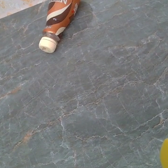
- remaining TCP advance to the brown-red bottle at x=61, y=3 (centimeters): 30.6
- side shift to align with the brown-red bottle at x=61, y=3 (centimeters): left: 1.3
